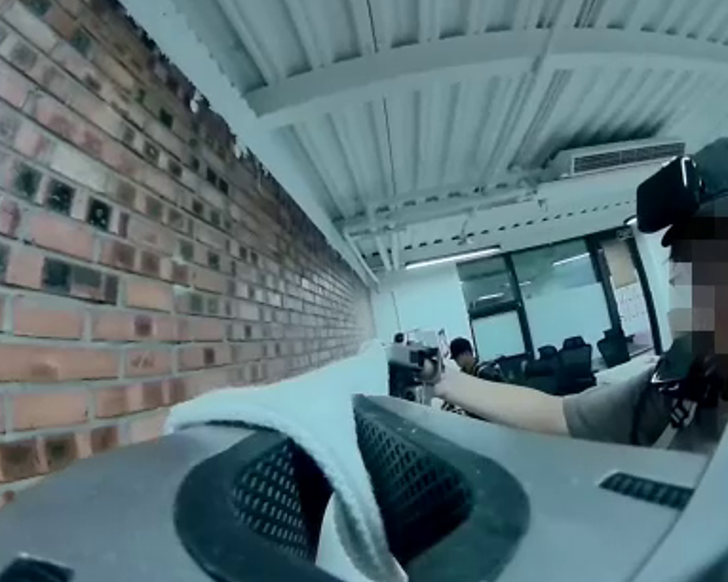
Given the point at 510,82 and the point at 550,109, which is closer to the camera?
the point at 510,82

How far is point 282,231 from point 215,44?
89.3cm

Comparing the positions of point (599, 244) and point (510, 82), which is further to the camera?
point (599, 244)

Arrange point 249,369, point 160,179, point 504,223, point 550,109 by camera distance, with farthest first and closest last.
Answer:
point 504,223
point 550,109
point 249,369
point 160,179

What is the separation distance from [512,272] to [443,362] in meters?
4.603

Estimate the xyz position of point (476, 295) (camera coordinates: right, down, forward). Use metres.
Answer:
(1.801, 0.097, 4.521)

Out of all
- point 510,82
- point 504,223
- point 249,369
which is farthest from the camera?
point 504,223

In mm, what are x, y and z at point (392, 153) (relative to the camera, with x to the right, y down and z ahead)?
(222, -1002, 1946)

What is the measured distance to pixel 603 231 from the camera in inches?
172.61

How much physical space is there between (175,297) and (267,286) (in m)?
0.457

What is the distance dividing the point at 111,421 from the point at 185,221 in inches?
17.56

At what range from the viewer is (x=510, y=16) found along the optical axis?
3.003 feet

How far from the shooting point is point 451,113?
160.2 cm

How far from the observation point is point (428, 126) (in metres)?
1.702

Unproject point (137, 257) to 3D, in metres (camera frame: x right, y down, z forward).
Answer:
(-0.415, -0.052, 0.434)

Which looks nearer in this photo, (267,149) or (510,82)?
(267,149)

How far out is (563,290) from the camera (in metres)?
4.404

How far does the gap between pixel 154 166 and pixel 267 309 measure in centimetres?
58.4

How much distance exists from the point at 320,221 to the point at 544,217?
408.2 cm

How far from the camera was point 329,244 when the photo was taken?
219.7cm

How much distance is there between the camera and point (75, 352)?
0.293 metres

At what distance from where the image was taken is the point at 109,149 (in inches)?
14.23

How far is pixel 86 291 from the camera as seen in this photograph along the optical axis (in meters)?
0.324
